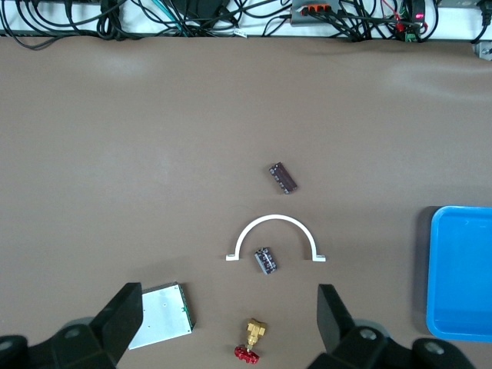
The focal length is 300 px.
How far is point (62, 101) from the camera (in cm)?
62.3
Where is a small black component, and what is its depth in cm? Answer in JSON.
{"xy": [279, 172], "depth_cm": 59.5}
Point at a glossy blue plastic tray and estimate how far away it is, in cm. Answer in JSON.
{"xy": [460, 261], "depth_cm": 60.8}
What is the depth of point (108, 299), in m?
0.62
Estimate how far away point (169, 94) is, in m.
0.62
